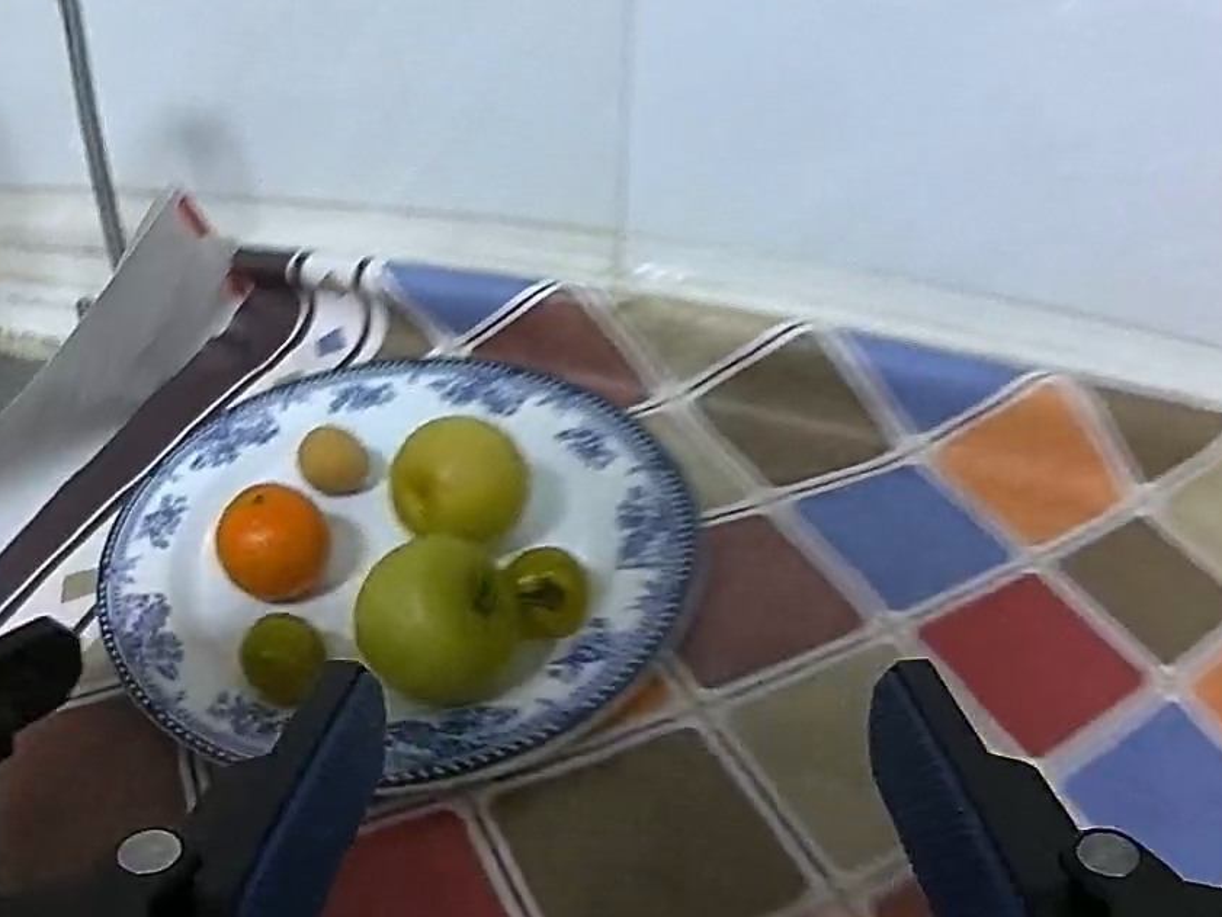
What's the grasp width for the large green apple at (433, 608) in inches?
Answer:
1.9
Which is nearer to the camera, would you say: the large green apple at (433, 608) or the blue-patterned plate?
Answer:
large green apple
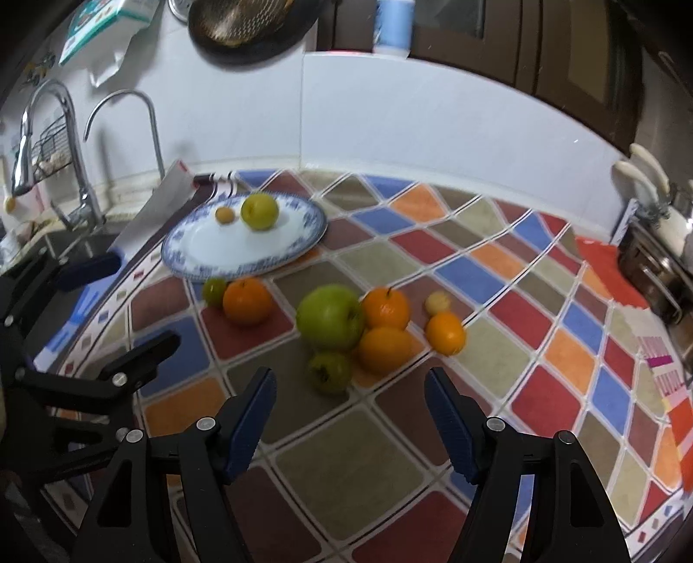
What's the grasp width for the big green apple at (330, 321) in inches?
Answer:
1.9
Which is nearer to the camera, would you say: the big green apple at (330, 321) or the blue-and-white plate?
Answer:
big green apple
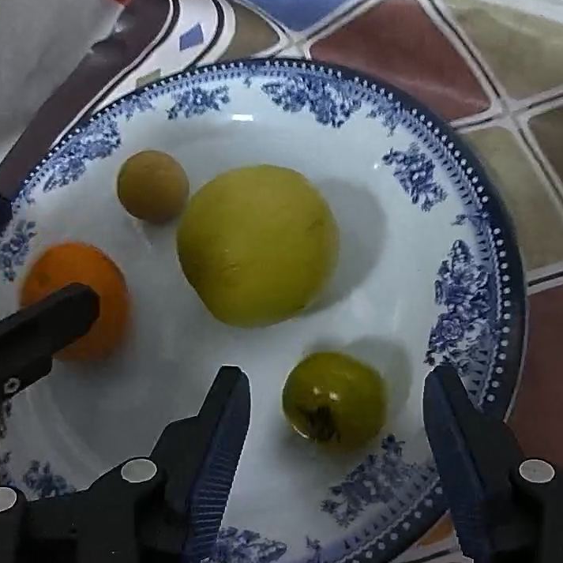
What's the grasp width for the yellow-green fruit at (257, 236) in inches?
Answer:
1.8
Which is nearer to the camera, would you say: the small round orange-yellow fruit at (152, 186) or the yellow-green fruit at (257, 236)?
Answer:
yellow-green fruit
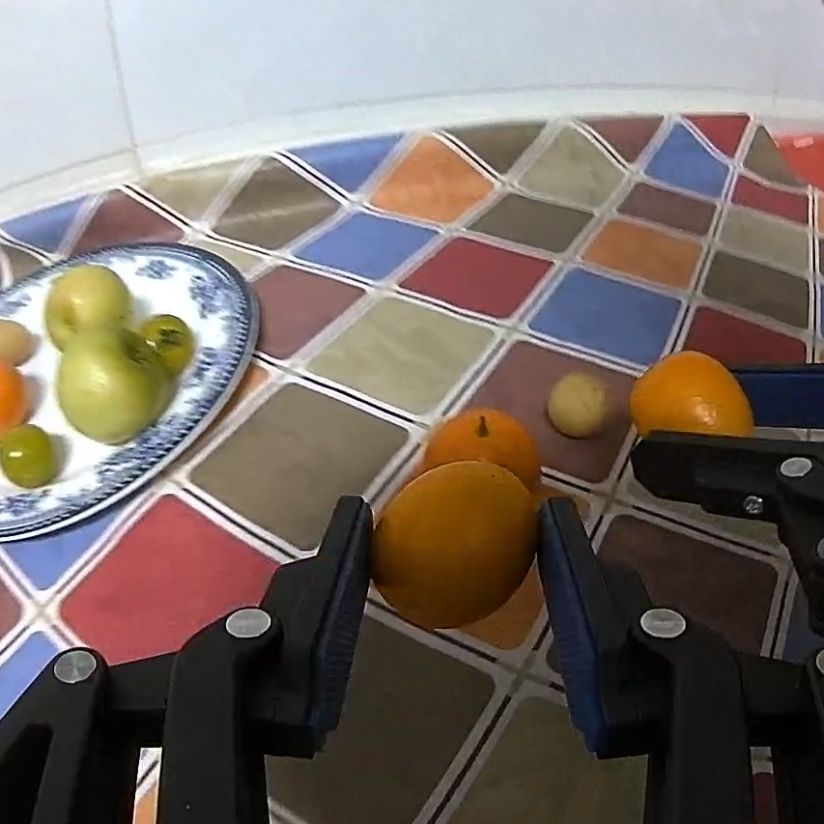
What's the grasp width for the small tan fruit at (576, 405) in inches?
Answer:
0.9
